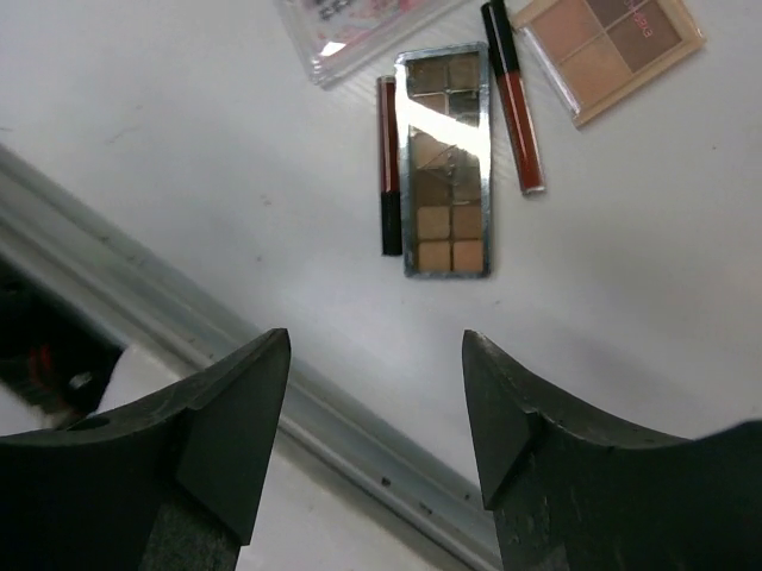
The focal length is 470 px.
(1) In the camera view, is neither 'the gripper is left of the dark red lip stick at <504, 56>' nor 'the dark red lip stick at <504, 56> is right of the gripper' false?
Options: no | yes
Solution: yes
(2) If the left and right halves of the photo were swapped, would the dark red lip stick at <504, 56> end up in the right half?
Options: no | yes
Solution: no
